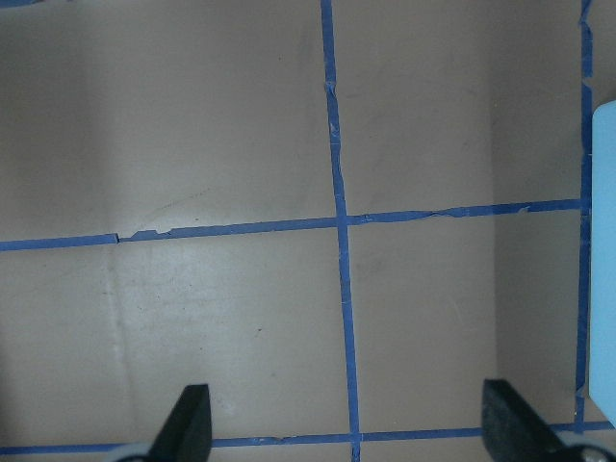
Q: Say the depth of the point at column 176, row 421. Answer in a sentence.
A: The depth of the point at column 176, row 421 is 12.1 cm.
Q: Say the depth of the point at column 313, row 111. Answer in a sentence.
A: The depth of the point at column 313, row 111 is 43.1 cm.
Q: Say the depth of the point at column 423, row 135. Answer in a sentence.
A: The depth of the point at column 423, row 135 is 42.9 cm.
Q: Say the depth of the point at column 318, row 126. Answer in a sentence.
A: The depth of the point at column 318, row 126 is 43.3 cm.
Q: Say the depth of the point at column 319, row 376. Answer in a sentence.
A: The depth of the point at column 319, row 376 is 47.7 cm.
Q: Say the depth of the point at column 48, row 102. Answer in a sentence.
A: The depth of the point at column 48, row 102 is 44.3 cm.
